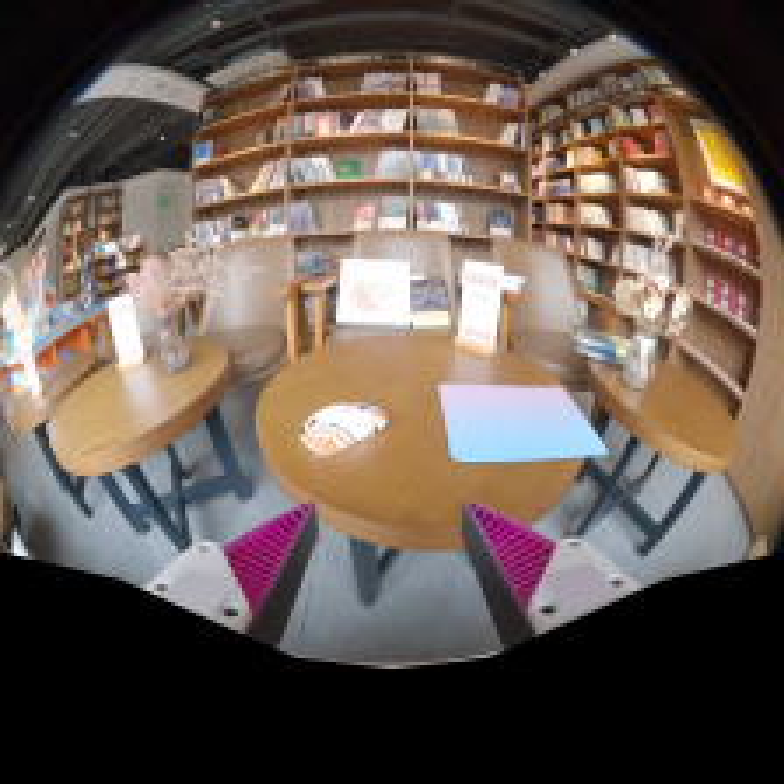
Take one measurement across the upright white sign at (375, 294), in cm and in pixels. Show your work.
Real size: about 28.0 cm
Endpoints: (337, 294), (407, 294)
Size in the image = 407 - 337 = 70 px
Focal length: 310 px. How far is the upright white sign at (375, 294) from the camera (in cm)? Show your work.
Distance = focal length * real size / size in the image = 310 * 28.0 / 70 = 124.0 cm
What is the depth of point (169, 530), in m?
0.525
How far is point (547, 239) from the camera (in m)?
3.199
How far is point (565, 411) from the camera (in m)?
0.487
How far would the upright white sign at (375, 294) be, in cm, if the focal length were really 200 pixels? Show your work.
Distance = focal length * real size / size in the image = 200 * 28.0 / 70 = 80.0 cm
